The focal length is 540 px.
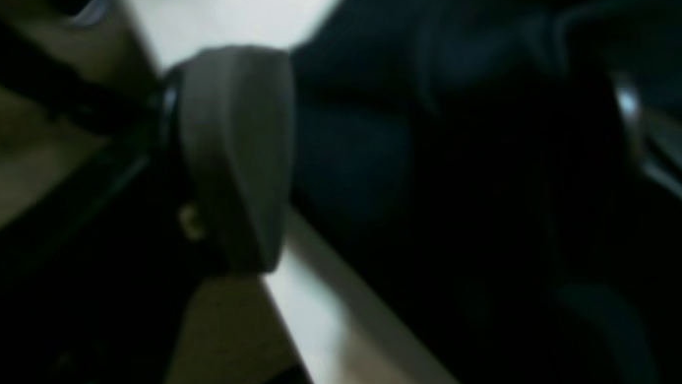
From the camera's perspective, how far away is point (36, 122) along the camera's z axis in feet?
3.728

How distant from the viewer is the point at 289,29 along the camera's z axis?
220mm

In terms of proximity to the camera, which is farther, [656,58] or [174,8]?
[174,8]

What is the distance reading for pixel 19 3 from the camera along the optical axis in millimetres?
1126

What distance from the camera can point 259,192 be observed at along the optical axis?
0.096 metres

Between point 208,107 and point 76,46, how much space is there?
1.138 meters

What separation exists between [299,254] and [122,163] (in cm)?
10.9

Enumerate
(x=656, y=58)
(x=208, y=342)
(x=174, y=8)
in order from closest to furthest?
1. (x=656, y=58)
2. (x=174, y=8)
3. (x=208, y=342)

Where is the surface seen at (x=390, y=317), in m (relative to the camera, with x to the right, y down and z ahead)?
(0.017, 0.041, 0.182)

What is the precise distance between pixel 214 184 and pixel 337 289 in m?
0.107

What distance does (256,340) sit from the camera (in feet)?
3.104

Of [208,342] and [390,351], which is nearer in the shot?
[390,351]

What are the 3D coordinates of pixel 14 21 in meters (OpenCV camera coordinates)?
(-0.638, -0.341, 1.124)

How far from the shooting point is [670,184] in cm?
7.0

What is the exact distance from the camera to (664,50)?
154 mm

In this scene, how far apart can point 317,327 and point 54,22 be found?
1123 mm

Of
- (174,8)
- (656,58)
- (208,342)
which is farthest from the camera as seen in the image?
(208,342)

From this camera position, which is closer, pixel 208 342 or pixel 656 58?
pixel 656 58

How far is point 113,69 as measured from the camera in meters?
1.055

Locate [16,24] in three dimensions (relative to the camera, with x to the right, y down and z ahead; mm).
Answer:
(-633, -335, 1123)

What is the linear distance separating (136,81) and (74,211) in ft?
3.434

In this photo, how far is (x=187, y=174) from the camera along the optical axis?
0.088 m
